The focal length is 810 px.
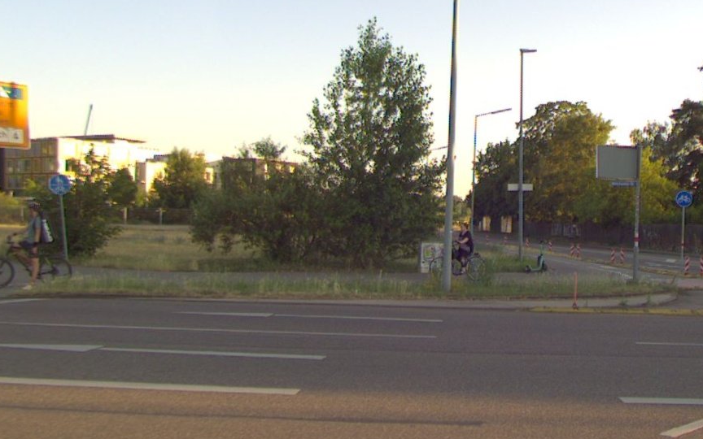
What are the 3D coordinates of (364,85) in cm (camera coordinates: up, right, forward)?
(410, 48, 2593)

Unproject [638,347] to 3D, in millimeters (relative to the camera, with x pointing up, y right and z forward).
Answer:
(-1626, 3772, 10227)

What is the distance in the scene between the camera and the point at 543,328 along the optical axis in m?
12.2

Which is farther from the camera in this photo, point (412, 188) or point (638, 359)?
point (412, 188)

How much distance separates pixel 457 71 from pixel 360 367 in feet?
37.2

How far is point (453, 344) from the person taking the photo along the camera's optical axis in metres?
10.6

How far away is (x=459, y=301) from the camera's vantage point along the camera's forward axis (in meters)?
16.6

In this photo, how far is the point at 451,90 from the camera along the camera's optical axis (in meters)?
18.7

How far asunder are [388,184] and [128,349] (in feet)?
52.9

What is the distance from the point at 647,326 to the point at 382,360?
18.7 ft

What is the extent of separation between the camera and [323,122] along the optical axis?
27029mm

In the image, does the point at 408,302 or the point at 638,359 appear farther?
the point at 408,302

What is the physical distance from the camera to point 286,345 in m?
10.5

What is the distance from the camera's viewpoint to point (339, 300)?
1629 cm

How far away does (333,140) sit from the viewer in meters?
27.1

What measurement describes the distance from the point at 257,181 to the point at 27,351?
56.4ft

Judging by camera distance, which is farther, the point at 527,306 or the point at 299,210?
the point at 299,210

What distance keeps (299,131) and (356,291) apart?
9502 millimetres

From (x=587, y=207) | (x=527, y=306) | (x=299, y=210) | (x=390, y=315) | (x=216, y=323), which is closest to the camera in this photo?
(x=216, y=323)

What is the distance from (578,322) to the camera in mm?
13249

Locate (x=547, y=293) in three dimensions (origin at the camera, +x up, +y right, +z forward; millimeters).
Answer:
(-1641, 4489, 18093)

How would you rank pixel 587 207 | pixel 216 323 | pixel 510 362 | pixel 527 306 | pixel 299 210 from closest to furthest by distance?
1. pixel 510 362
2. pixel 216 323
3. pixel 527 306
4. pixel 299 210
5. pixel 587 207

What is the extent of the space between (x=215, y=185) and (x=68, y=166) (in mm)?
4335
